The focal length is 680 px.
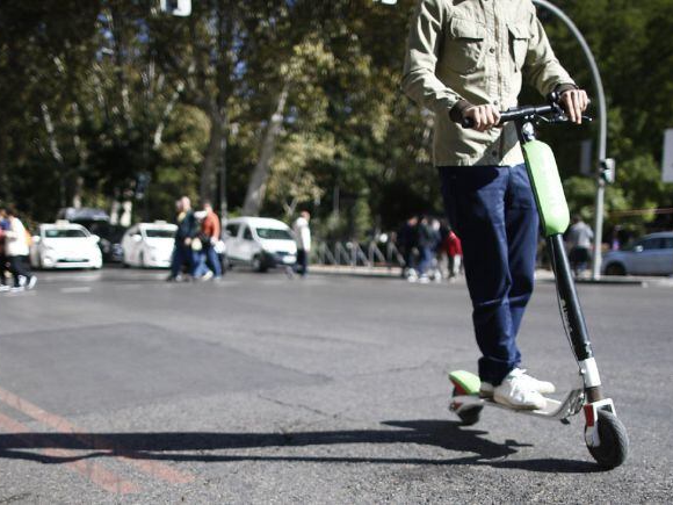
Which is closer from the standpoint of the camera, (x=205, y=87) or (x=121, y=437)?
(x=121, y=437)

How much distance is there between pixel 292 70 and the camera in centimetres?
2272

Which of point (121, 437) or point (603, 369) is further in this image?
point (603, 369)

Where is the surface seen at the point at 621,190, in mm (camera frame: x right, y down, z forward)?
(11173, -2418, 26957)

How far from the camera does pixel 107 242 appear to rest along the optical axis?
28044mm

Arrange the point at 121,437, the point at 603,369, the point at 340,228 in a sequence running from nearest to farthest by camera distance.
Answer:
1. the point at 121,437
2. the point at 603,369
3. the point at 340,228

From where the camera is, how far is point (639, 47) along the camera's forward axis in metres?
25.7

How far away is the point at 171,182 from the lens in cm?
4304

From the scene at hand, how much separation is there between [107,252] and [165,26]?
9.84 meters

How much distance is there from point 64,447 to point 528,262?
2132 mm

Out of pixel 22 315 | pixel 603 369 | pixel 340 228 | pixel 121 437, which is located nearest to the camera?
pixel 121 437

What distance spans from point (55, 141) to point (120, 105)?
8.01 meters

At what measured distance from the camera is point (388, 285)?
14.8 m

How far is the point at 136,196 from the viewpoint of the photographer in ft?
103

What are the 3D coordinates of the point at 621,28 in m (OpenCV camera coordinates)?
(10.76, -8.46, 25.95)

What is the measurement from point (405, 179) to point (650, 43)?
51.5ft

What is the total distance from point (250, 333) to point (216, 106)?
20.6m

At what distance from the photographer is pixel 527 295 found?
2.89 meters

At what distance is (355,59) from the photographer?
900 inches

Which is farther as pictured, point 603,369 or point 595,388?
point 603,369

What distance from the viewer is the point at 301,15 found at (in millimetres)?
21552

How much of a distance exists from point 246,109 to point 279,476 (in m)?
24.7

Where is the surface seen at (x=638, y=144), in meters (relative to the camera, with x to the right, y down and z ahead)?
(11.86, -4.24, 26.98)
